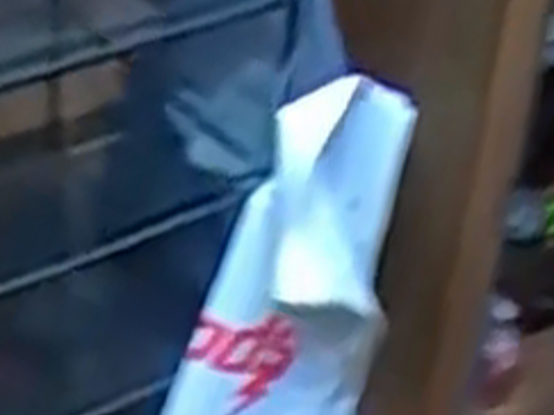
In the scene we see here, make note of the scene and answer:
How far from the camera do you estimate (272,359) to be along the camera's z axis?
1.41 meters

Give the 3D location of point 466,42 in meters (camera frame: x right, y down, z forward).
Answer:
(0.171, -0.148, 1.536)

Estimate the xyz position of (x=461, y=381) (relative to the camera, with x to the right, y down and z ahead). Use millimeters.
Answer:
(187, 177, 1706)

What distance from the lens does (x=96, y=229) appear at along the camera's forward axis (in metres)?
1.74

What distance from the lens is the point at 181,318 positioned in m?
1.67

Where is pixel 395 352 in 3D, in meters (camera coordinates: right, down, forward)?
(0.122, 0.149, 1.738)

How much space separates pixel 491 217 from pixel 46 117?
46.1cm

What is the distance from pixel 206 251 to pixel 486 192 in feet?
0.90

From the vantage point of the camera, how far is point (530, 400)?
1908mm

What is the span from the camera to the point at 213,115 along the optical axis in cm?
149.8

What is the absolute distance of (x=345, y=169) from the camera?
1.45 meters

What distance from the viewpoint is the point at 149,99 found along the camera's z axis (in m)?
1.68

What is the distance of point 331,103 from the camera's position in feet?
4.44

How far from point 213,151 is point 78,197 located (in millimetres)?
155

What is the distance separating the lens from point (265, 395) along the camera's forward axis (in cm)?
141.6
